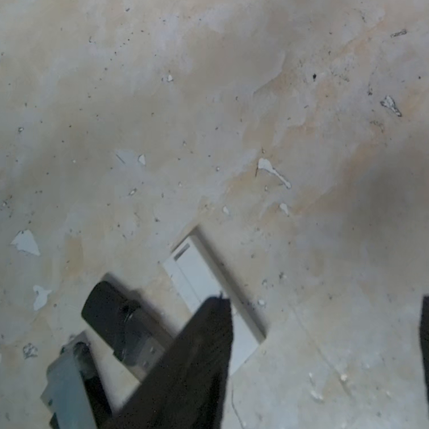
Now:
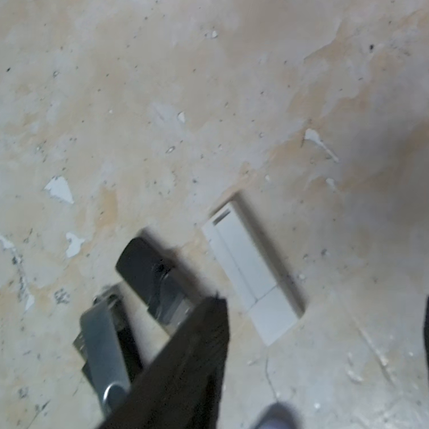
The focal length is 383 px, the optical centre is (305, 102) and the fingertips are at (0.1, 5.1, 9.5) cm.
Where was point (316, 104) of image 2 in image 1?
[267, 134]
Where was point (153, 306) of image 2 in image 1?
[118, 349]
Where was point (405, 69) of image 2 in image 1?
[346, 94]
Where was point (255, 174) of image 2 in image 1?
[214, 206]
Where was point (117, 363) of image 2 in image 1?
[84, 412]
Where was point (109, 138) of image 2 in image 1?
[73, 188]
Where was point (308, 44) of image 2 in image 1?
[256, 78]
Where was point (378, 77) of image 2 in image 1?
[322, 103]
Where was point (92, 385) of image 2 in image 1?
out of view
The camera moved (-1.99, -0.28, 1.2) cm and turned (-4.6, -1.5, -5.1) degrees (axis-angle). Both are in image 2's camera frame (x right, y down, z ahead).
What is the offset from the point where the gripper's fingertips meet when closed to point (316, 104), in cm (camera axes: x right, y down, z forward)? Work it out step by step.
In image 1: (267, 134)
Lens distortion: small
Without the rotation = (267, 134) rotated by (4.6, 1.5, 5.1) degrees = (276, 100)
Disparity in x = 276 − 316 = -40 px
Pixels from centre = 276 − 305 = -29 px
Depth = (focal length × move right − pixels from centre × move ahead) / disparity = (383 × (-1.99) − (-29) × 1.2) / (-40) = (-762.17 − (-34.8)) / (-40) = -727.37 / (-40) = 18.2 cm
Right of the camera = (x − centre x) × depth / focal length = (316 − 305) × 18.2 / 383 = 0.5 cm
Down from the camera = (y − centre y) × depth / focal length = (104 − 102) × 18.2 / 383 = 0.1 cm
From the fingertips = (right, down, depth) − fingertips = (0.5, 0.1, 18.2) − (0.1, 5.1, 9.5) = (0.4, -5.0, 8.7) cm
If I closed now, would that point be between the fingertips? no
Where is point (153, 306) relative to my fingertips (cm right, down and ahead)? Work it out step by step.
In image 1: (118, 349)
Lens distortion: small
Without the rotation = (118, 349) rotated by (4.6, 1.5, 5.1) degrees = (120, 289)
Disparity in x = 120 − 153 = -33 px
Pixels from centre = 120 − 305 = -185 px
Depth = (focal length × move right − pixels from centre × move ahead) / disparity = (383 × (-1.99) − (-185) × 1.2) / (-33) = (-762.17 − (-222)) / (-33) = -540.17 / (-33) = 16.4 cm
Right of the camera ≈ -6.6 cm
Down from the camera ≈ 8.2 cm
From the fingertips = (right, down, depth) − fingertips = (-6.6, 8.2, 16.4) − (0.1, 5.1, 9.5) = (-6.7, 3.1, 6.9) cm
If I closed now, would that point be between the fingertips? no
